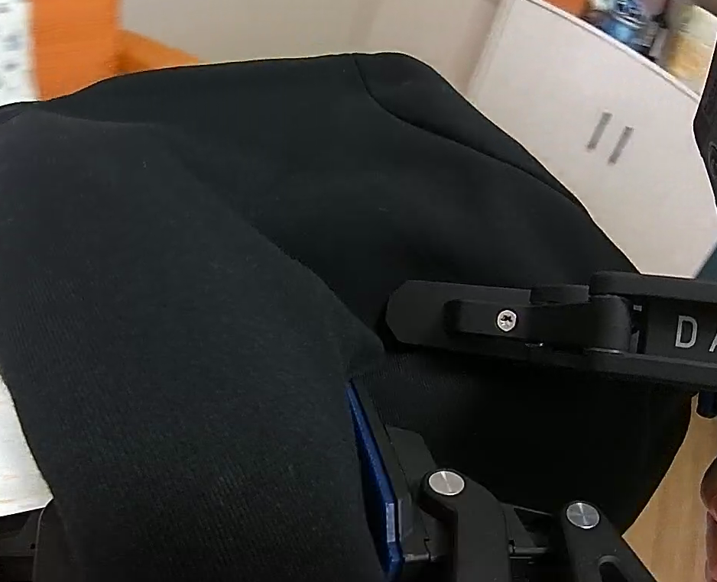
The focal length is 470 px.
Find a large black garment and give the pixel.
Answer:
(183, 288)

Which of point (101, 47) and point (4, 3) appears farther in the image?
point (101, 47)

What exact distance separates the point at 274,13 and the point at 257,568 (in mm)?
2105

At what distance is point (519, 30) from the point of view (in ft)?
4.143

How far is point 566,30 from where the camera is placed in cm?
117.6

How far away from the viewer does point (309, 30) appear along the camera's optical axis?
6.264ft

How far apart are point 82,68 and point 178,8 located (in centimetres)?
71.9

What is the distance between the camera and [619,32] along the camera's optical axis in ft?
3.887

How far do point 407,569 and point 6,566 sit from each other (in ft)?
0.228

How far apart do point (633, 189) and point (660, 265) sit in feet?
0.794

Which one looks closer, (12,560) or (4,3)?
(12,560)

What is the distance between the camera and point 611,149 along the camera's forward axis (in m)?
1.227

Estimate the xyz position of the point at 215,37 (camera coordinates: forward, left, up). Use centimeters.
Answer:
(156.3, 51.1, 97.7)

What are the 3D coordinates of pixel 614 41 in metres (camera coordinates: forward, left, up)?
(1.110, -0.799, 0.708)

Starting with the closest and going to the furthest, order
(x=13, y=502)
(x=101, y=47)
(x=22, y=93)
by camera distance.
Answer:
(x=13, y=502)
(x=22, y=93)
(x=101, y=47)

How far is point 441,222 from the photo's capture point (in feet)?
0.549

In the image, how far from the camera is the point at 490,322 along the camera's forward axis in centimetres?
13.2

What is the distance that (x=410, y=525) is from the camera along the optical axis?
7.7cm
